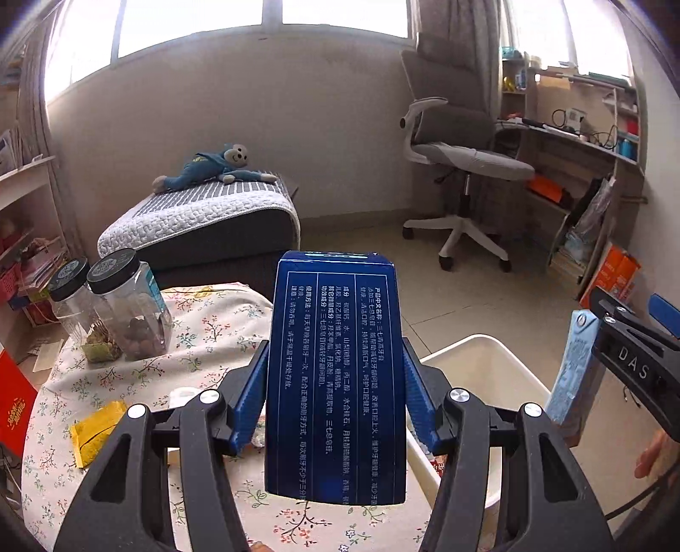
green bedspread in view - False
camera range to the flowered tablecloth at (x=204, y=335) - 0.384 metres
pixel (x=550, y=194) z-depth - 1.019 metres
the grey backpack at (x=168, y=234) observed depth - Not in this picture
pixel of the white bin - (x=505, y=361)
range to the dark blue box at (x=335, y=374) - 0.098 metres
